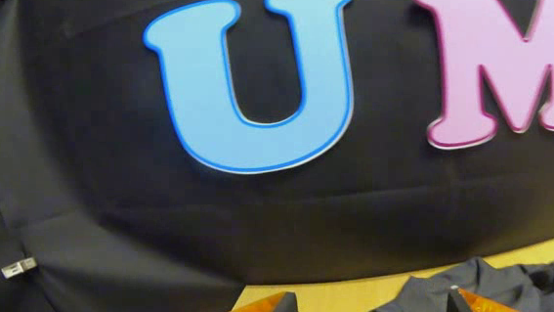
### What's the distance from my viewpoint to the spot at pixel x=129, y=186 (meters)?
0.595 meters

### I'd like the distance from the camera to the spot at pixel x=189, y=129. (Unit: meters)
0.517 meters

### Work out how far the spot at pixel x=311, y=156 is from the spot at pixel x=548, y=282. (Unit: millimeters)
505 millimeters

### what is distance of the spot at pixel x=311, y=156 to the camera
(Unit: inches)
19.2 inches

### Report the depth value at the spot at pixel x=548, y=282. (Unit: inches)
14.0 inches

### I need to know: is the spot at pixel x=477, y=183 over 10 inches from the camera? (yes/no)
yes

